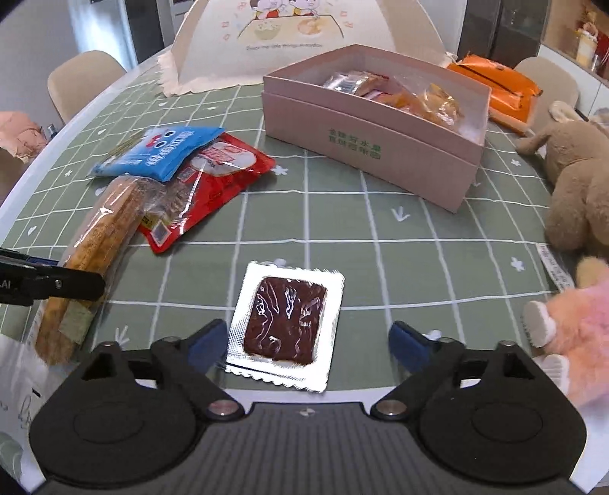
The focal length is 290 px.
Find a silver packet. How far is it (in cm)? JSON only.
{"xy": [311, 377], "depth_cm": 14.5}
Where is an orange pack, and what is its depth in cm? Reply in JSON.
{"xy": [514, 93], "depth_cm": 27.8}
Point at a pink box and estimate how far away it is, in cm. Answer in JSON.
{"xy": [409, 152], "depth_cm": 20.0}
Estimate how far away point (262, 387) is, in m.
0.142
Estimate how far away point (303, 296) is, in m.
0.172
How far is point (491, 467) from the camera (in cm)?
3.3
